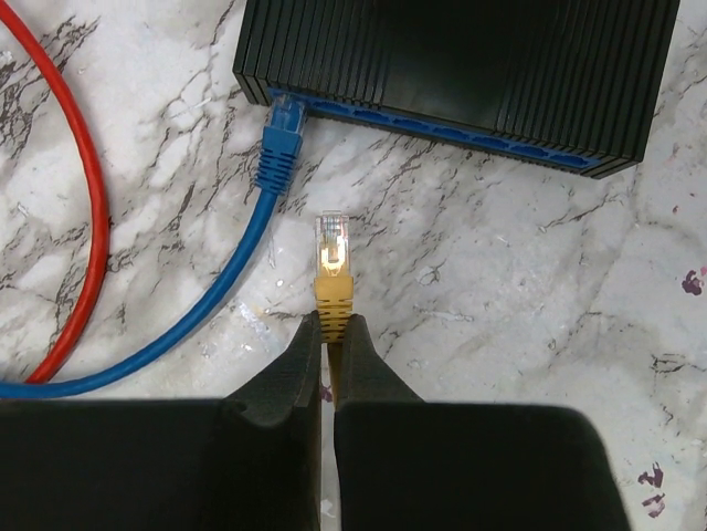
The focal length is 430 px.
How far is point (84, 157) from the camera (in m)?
0.163
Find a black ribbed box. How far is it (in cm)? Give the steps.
Location: (544, 82)
Edges: (243, 89), (658, 89)
Span in pixels = 658 - 243 = 415 px
True span ≈ 14.1 cm
Distance = focal length × true span / span in pixels = 430 × 14.1 / 415 = 14.6 cm
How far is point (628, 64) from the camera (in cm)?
14.2
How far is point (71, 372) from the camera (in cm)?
17.1
